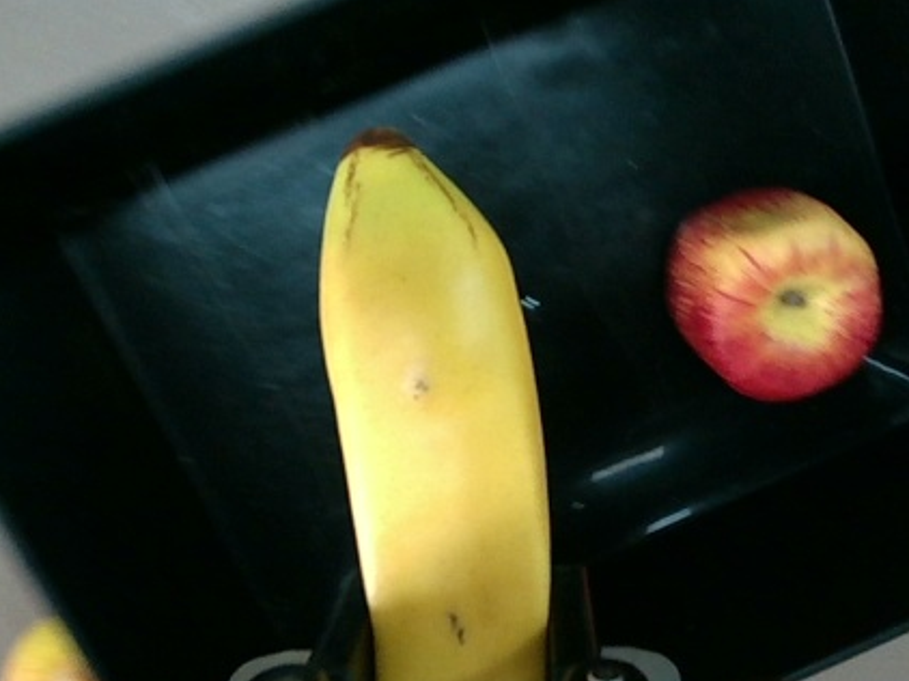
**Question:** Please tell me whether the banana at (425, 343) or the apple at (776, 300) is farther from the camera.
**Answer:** apple

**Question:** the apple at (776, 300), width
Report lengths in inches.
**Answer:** 3.0

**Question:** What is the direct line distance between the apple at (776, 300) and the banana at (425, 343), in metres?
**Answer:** 0.168

